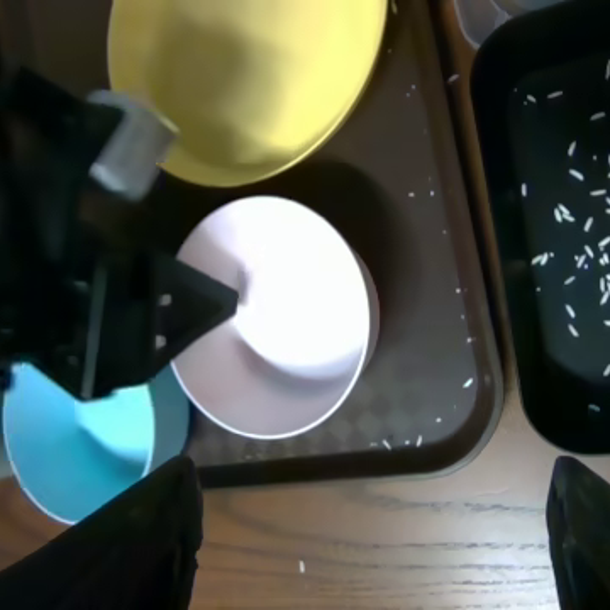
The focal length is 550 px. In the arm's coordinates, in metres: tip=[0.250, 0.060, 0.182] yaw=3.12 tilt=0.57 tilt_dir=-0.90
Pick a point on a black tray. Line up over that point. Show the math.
Black tray: at (544, 56)
Going straight down, the gripper lands at: (513, 375)
Error right in the image ≈ 0.015 m
Error up in the image ≈ 0.149 m
Image right, in the arm's axes = (cos(yaw), sin(yaw)) = (cos(3.12), sin(3.12)) = (-1.000, 0.022)
Image up, in the arm's axes = (-sin(yaw), cos(yaw)) = (-0.022, -1.000)
Move = error right × image right + error up × image up = 0.015 × (-1.000, 0.022) + 0.149 × (-0.022, -1.000) = (-0.018, -0.149) m
Target = tip + move = (0.250, 0.060) + (-0.018, -0.149) = (0.232, -0.089) m
Distance to move = √((-0.018)² + (-0.149)²) = 0.150 m
Lined up before the move (within 0.02 m)? 0.150 ≥ 0.02, so no
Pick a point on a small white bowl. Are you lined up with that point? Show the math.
Small white bowl: at (268, 371)
Going straight down, the gripper lands at: (513, 375)
Error right in the image ≈ -0.137 m
Error up in the image ≈ -0.005 m
Image right, in the arm's axes = (cos(yaw), sin(yaw)) = (cos(3.12), sin(3.12)) = (-1.000, 0.022)
Image up, in the arm's axes = (-sin(yaw), cos(yaw)) = (-0.022, -1.000)
Move = error right × image right + error up × image up = -0.137 × (-1.000, 0.022) + (-0.005) × (-0.022, -1.000) = (0.137, 0.002) m
Target = tip + move = (0.250, 0.060) + (0.137, 0.002) = (0.387, 0.062) m
Distance to move = √(0.137² + 0.002²) = 0.137 m
Lined up (within 0.02 m)? 0.137 ≥ 0.02, so no
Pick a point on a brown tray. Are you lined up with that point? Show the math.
Brown tray: at (382, 180)
Going straight down, the gripper lands at: (513, 375)
Error right in the image ≈ -0.069 m
Error up in the image ≈ 0.101 m
Image right, in the arm's axes = (cos(yaw), sin(yaw)) = (cos(3.12), sin(3.12)) = (-1.000, 0.022)
Image up, in the arm's axes = (-sin(yaw), cos(yaw)) = (-0.022, -1.000)
Move = error right × image right + error up × image up = -0.069 × (-1.000, 0.022) + 0.101 × (-0.022, -1.000) = (0.067, -0.103) m
Target = tip + move = (0.250, 0.060) + (0.067, -0.103) = (0.317, -0.043) m
Distance to move = √(0.067² + (-0.103)²) = 0.123 m
Lined up (within 0.02 m)? 0.123 ≥ 0.02, so no
